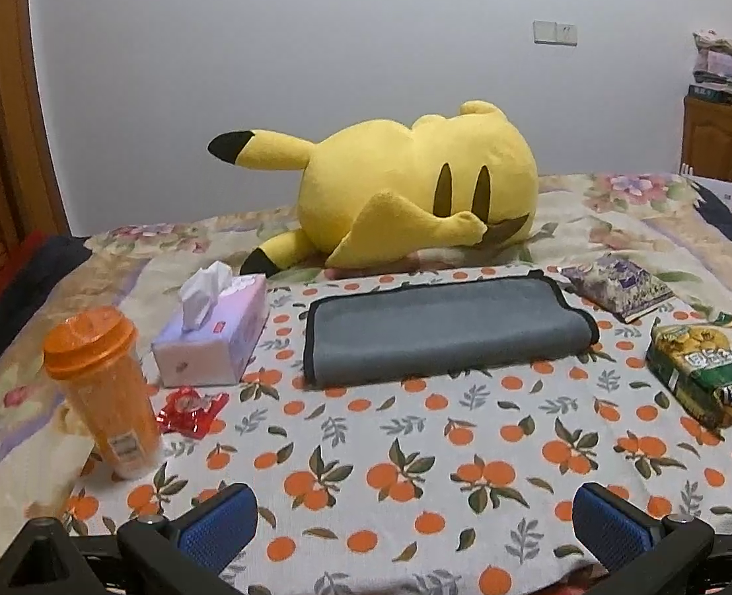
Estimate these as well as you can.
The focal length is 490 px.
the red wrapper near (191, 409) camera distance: 434 millimeters
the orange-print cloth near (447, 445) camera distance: 375 millimeters
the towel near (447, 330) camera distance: 506 millimeters
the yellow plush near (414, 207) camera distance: 665 millimeters
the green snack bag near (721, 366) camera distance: 362 millimeters
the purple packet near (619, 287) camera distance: 544 millimeters
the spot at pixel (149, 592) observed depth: 75 millimeters
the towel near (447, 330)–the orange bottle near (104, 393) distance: 336 millimeters
